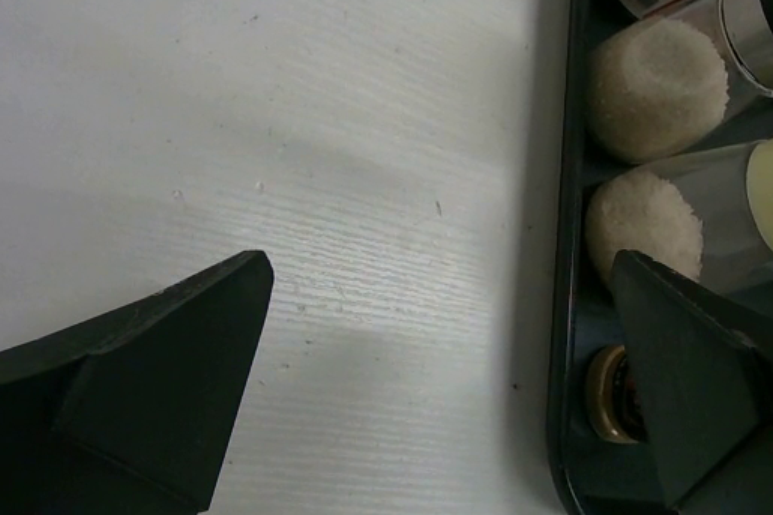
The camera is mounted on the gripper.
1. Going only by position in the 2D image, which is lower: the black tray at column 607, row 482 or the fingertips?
the black tray at column 607, row 482
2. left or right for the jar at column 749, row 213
right
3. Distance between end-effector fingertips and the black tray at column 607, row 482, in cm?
13.9
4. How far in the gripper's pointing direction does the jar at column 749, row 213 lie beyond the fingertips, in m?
0.040
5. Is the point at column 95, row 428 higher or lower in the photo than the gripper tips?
lower
